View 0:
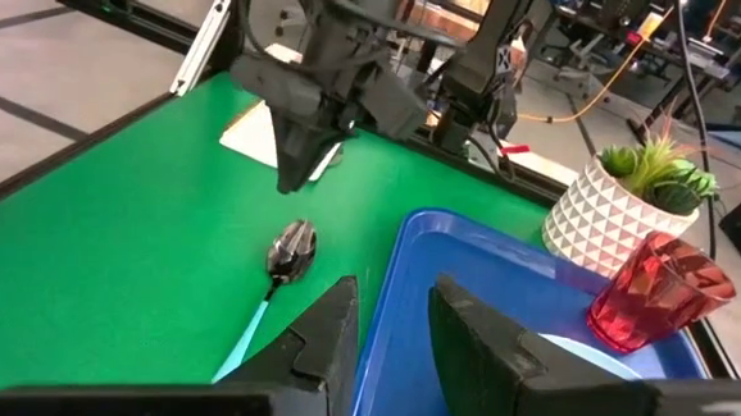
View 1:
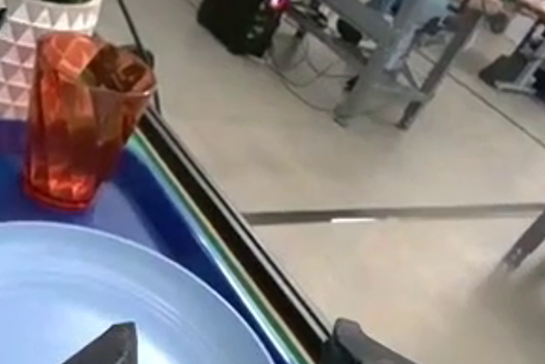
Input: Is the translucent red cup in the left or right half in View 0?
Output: right
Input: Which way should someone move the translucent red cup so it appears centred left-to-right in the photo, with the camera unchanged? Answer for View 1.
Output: right
